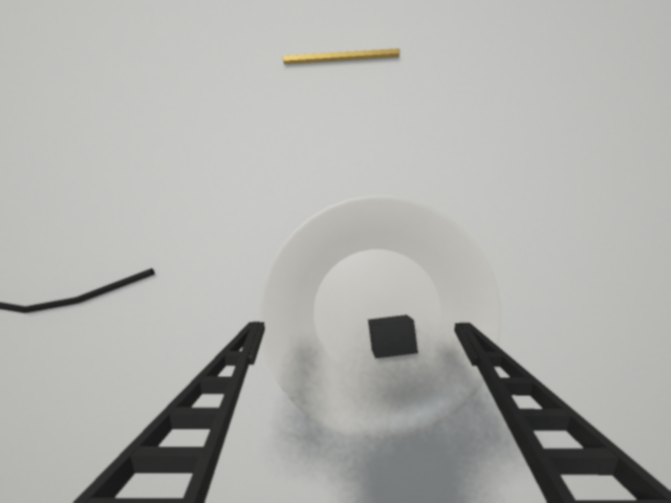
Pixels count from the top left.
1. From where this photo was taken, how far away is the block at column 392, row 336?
22.5 centimetres
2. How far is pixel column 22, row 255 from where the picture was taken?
25.1 centimetres
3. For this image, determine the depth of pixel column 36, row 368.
25.0 centimetres
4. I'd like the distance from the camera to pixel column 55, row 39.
25.5 centimetres
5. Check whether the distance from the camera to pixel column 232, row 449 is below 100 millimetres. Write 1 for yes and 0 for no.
0
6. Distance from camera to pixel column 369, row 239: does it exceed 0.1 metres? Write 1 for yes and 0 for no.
1
